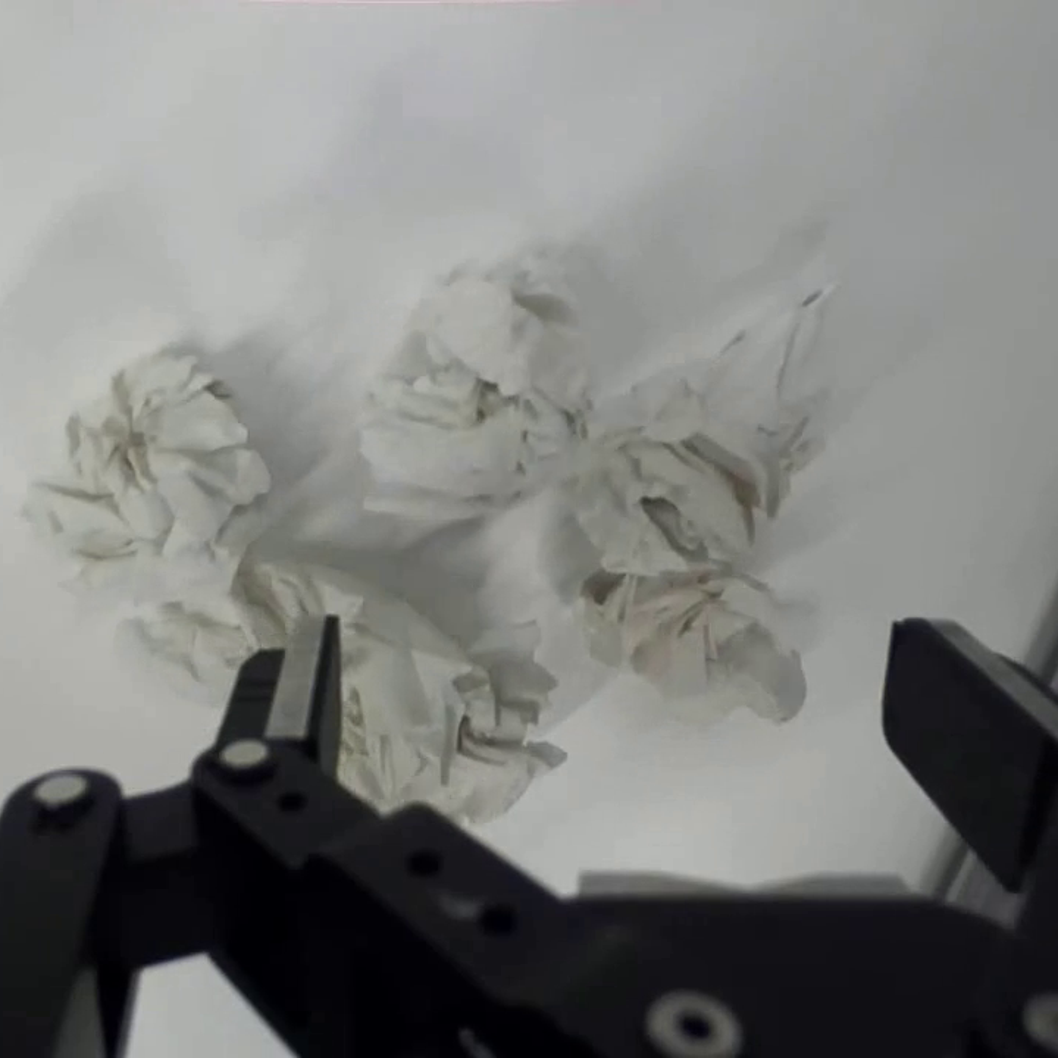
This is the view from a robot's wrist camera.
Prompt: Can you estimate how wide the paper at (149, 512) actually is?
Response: 4.2 cm.

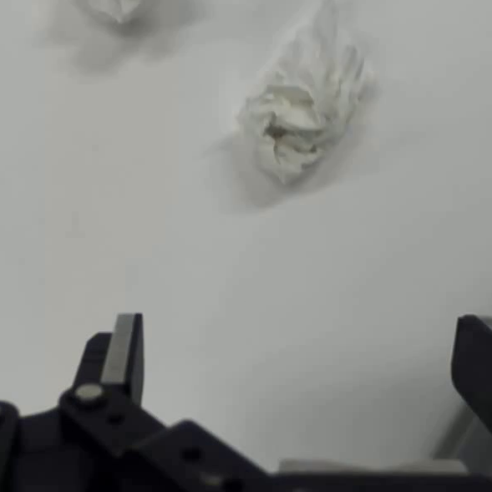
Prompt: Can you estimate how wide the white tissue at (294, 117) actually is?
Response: 4.3 cm.

